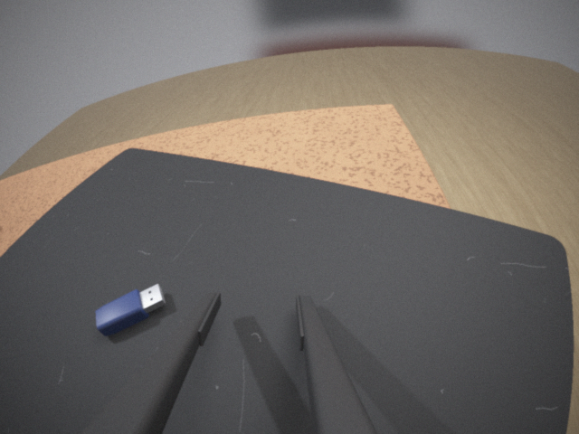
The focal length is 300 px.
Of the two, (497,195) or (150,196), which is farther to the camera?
(497,195)

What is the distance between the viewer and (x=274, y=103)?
2.295 meters

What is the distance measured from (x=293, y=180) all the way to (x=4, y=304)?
0.257m

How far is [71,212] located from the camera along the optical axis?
0.234 metres

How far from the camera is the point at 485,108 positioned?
1.806m

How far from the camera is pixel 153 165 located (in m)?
0.271

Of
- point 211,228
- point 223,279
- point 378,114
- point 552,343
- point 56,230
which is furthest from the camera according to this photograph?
point 378,114

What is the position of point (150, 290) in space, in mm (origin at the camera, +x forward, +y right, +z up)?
(143, -73, -39)

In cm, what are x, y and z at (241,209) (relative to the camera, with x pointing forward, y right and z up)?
(19.4, -3.2, 0.5)

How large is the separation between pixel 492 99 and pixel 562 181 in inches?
45.70

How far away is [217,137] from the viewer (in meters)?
0.293

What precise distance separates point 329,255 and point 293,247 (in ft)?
0.068

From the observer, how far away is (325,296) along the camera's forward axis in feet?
0.444

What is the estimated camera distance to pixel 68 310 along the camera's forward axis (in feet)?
0.480

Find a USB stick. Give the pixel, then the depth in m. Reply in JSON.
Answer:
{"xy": [128, 310], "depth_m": 0.131}

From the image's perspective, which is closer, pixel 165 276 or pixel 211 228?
pixel 165 276

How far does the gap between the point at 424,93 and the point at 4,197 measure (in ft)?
8.384

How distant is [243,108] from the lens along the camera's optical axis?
233.2cm
